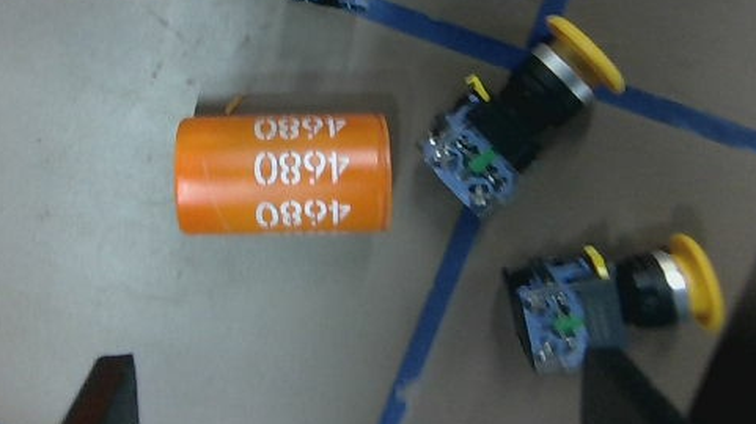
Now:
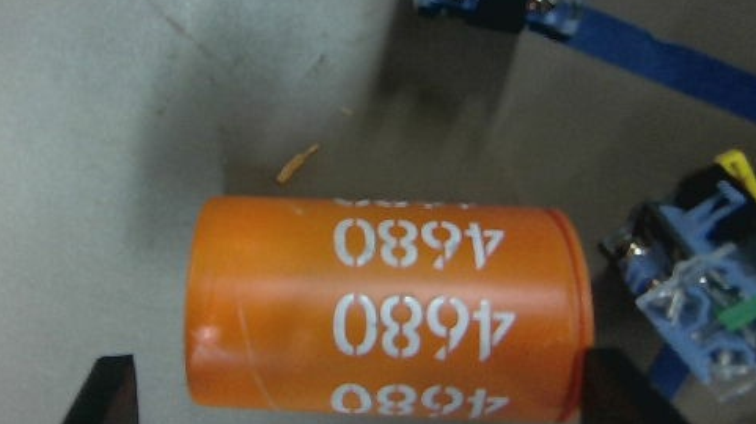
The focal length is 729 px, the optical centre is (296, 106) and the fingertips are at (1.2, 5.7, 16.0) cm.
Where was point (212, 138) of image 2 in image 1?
[185, 89]
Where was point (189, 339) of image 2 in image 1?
[177, 187]
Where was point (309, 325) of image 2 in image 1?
[242, 172]
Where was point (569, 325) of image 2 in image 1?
[378, 161]
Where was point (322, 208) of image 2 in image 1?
[249, 116]
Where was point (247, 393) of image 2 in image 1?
[211, 218]
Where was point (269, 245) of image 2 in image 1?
[219, 134]
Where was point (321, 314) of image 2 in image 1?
[248, 165]
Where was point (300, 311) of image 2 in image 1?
[237, 165]
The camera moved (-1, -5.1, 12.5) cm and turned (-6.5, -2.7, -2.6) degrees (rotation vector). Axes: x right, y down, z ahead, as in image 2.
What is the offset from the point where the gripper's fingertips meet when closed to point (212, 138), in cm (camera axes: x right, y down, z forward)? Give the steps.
Match in image 1: (185, 89)
Lens distortion: small
Corrected for the turn = (185, 89) rotated by (6.5, 2.7, 2.6) degrees = (222, 2)
Shift in y = 2 - 138 = -136 px
Pixels from centre = 2 - 106 = -104 px
Depth = (focal length * move down - pixels from centre * move ahead) / shift = (729 * (-5.1) - (-104) * 12.5) / (-136) = (-3717.9 - (-1300)) / (-136) = -2417.9 / (-136) = 17.8 cm
Right of the camera = (x - centre x) * depth / focal length = (212 - 296) * 17.8 / 729 = -2.1 cm
Down from the camera = (y - centre y) * depth / focal length = (138 - 106) * 17.8 / 729 = 0.8 cm
From the fingertips = (right, down, depth) - fingertips = (-2.1, 0.8, 17.8) - (1.2, 5.7, 16.0) = (-3.3, -4.9, 1.8) cm
Would the fingertips close on that exact spot? no
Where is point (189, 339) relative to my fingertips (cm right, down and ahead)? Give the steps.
Match in image 1: (177, 187)
Lens distortion: small
Corrected for the turn = (177, 187) rotated by (6.5, 2.7, 2.6) degrees = (211, 99)
Shift in y = 99 - 339 = -240 px
Pixels from centre = 99 - 106 = -7 px
Depth = (focal length * move down - pixels from centre * move ahead) / shift = (729 * (-5.1) - (-7) * 12.5) / (-240) = (-3717.9 - (-87.5)) / (-240) = -3630.4 / (-240) = 15.1 cm
Right of the camera = (x - centre x) * depth / focal length = (189 - 296) * 15.1 / 729 = -2.2 cm
Down from the camera = (y - centre y) * depth / focal length = (339 - 106) * 15.1 / 729 = 4.8 cm
From the fingertips = (right, down, depth) - fingertips = (-2.2, 4.8, 15.1) - (1.2, 5.7, 16.0) = (-3.4, -0.9, -0.9) cm
Would the fingertips close on that exact spot? maybe
